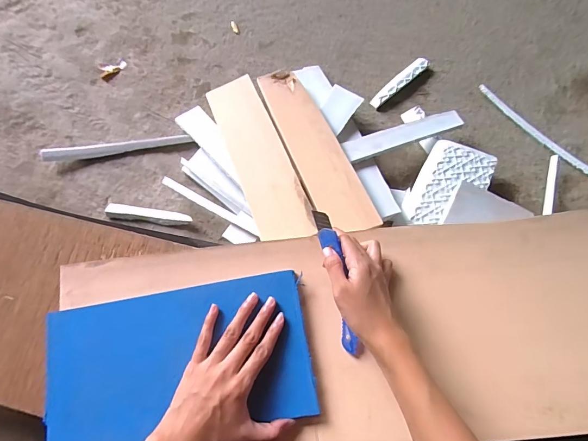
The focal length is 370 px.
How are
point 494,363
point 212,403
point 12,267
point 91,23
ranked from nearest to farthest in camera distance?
point 212,403
point 494,363
point 12,267
point 91,23

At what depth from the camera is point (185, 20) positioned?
647mm

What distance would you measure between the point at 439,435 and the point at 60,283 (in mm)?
430

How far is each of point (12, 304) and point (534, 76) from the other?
32.20 inches

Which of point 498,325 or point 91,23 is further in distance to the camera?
point 91,23

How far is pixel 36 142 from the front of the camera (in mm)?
592

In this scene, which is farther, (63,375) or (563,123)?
(563,123)

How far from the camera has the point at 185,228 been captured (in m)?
0.54

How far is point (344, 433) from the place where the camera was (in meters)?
0.38

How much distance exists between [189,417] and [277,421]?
87 mm

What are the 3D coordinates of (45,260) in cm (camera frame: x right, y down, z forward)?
(-31.1, 5.1, 46.5)

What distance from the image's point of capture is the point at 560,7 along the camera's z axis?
0.64 m

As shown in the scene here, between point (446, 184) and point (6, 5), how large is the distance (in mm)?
819

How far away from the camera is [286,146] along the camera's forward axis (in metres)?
0.52

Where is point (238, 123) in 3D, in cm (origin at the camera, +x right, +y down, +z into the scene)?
(-7.9, -13.9, 53.2)

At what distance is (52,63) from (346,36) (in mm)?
502

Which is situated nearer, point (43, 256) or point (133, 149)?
point (43, 256)

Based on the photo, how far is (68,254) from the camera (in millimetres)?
467

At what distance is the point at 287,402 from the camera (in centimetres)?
38.3

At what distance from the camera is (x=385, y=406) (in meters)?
0.39

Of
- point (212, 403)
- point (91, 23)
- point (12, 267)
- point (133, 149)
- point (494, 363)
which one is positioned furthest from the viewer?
point (91, 23)

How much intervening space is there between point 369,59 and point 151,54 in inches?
14.57

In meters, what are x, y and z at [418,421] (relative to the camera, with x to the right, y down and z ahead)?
(0.102, 0.165, 0.306)
